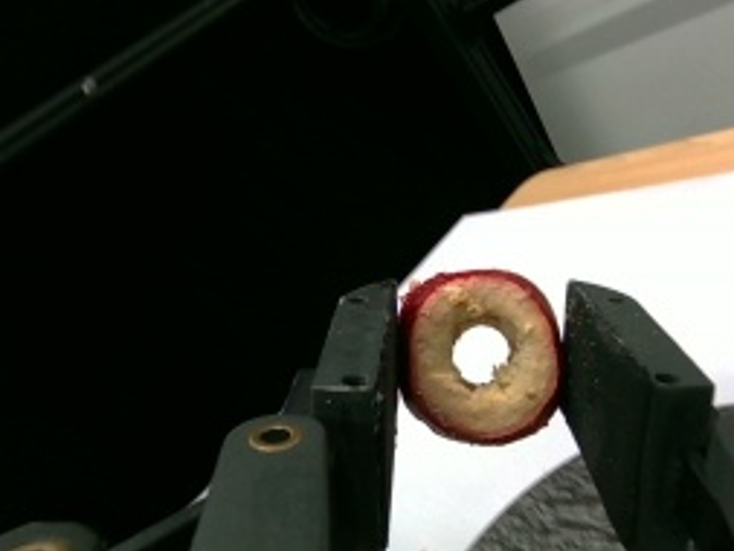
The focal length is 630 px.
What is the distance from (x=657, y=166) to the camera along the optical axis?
482mm

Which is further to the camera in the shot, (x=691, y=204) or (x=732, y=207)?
(x=691, y=204)

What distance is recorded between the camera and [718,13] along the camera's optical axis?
1.273 metres

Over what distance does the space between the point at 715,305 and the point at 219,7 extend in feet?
3.802

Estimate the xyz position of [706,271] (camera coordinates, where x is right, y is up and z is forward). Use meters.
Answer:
(0.180, 0.002, 0.318)

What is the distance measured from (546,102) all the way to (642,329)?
174.0cm

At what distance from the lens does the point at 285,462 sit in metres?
0.063

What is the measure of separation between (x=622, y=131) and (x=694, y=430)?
169.0 cm

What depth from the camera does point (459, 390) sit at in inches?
3.28

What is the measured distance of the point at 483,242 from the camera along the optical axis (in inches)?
21.60

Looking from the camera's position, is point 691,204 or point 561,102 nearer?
point 691,204

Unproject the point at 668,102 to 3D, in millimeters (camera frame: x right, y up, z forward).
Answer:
(725, 415, 1459)

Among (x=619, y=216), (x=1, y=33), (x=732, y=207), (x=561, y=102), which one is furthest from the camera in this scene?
(x=561, y=102)

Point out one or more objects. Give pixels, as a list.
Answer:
- cored fruit ring [477, 355]

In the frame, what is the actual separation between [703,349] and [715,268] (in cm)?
6.3

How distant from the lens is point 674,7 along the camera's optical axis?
4.347 ft

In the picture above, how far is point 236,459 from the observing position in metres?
0.064

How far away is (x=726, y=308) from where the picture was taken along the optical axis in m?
0.286
